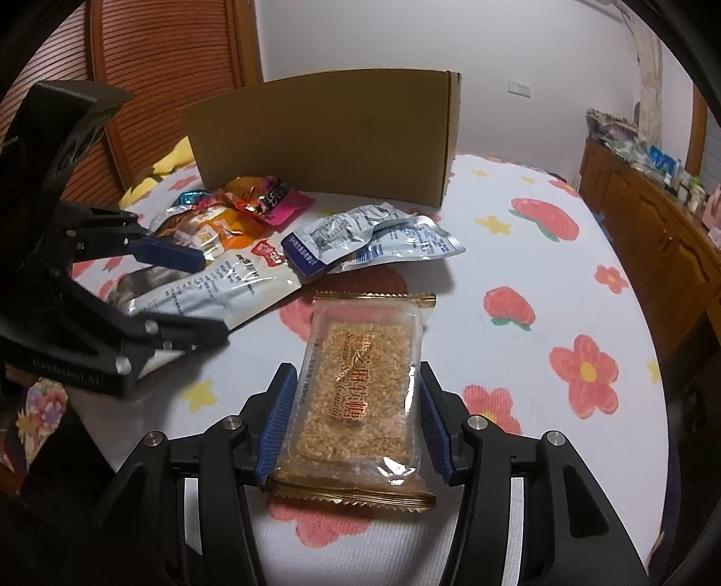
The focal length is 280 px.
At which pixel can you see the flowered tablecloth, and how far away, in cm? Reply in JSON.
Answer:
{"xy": [518, 253], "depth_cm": 18.2}

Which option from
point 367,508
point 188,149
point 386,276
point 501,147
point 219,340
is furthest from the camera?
point 501,147

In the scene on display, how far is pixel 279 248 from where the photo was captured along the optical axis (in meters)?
0.181

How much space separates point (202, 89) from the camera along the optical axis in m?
0.761

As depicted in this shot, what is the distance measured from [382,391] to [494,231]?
179mm

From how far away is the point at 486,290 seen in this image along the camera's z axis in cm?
15.9

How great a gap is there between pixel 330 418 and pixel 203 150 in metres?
0.336

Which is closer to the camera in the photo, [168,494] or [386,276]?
[168,494]

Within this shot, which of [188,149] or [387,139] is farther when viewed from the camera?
[188,149]

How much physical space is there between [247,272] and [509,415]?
0.162 meters

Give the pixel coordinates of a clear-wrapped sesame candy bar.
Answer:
(358,397)

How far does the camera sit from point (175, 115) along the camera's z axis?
2.322 ft

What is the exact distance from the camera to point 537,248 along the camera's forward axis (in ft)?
0.607

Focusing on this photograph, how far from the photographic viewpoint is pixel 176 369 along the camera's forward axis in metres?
0.134

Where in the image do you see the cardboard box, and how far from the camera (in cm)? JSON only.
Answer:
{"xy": [324, 135], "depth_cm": 21.4}

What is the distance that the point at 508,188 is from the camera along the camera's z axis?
26.0 cm

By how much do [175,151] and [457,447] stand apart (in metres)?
0.888

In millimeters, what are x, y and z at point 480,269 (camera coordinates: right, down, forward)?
(85, -20, 172)

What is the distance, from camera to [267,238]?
0.656 feet

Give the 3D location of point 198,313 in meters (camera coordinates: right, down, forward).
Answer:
(-0.090, 0.009, 0.144)
